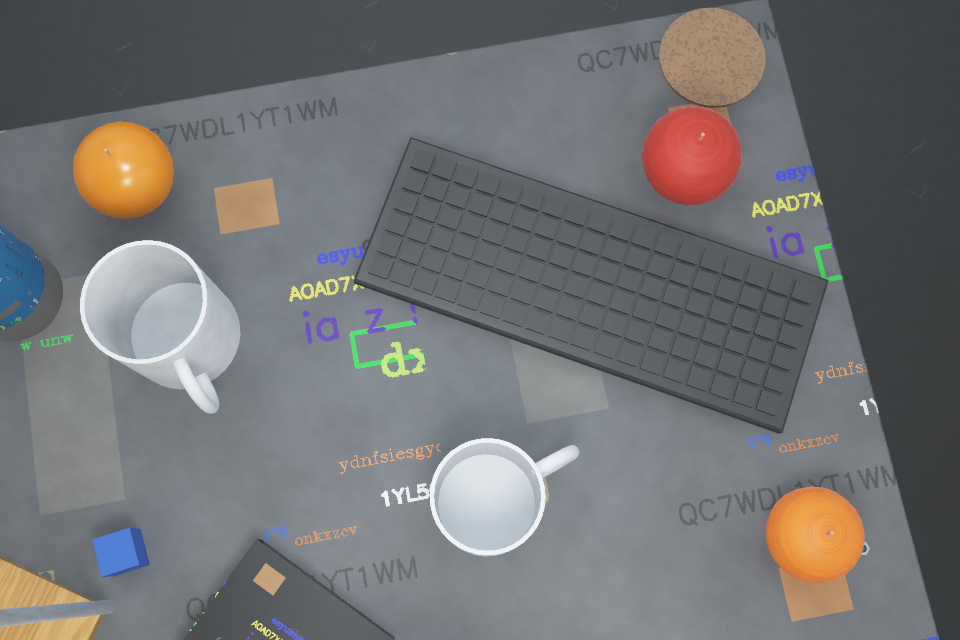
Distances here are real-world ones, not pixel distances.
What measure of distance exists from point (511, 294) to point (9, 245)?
37.5 cm

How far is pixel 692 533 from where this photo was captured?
2.845 ft

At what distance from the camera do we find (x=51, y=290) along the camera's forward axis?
2.893 feet

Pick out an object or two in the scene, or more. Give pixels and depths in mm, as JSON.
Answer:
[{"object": "coaster", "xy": [712, 57], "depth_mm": 949}, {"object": "mug", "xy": [491, 494], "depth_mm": 869}]

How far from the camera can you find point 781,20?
1.744 m

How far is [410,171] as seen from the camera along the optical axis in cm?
91.2

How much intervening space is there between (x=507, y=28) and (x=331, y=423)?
3.346 ft

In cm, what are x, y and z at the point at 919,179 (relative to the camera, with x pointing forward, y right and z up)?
(168.8, 66.1, 21.1)

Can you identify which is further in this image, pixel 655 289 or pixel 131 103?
pixel 131 103

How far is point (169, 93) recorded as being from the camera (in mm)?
1714

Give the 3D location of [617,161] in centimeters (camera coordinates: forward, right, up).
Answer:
(93.3, 11.4, 13.2)

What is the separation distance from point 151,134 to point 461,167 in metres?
0.246

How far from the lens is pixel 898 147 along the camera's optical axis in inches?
66.89

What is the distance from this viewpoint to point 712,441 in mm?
883

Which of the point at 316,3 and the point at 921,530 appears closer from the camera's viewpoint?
the point at 921,530

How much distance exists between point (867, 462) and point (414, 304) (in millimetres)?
378

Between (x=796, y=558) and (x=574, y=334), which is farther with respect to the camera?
(x=574, y=334)

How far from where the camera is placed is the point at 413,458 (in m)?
0.879
